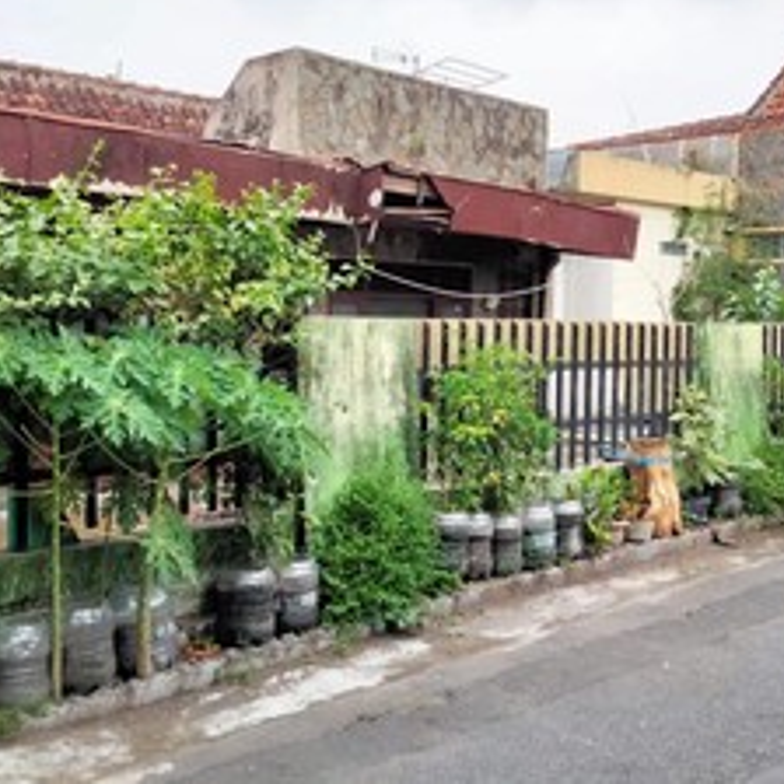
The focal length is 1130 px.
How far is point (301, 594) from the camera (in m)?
5.379
